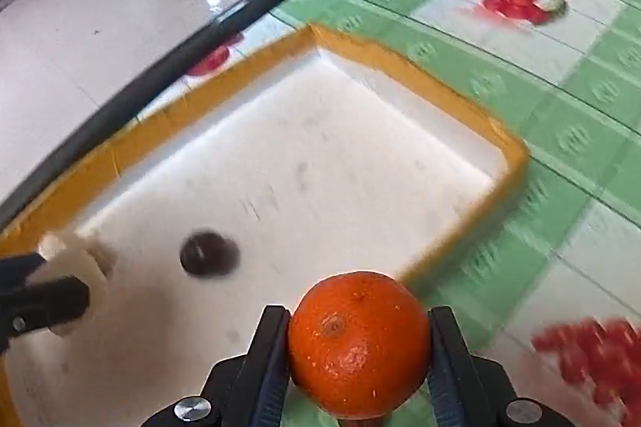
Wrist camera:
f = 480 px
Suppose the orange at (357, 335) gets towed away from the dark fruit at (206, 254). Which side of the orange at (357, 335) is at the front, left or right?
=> Right.
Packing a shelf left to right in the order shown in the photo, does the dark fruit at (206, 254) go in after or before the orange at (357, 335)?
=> Before.
